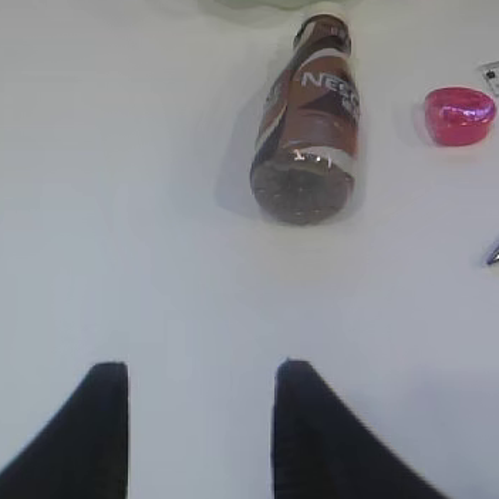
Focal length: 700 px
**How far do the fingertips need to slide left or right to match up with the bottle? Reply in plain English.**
Something like 0.06 m to the right.

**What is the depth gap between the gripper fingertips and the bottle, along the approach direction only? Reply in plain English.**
Around 0.27 m forward.

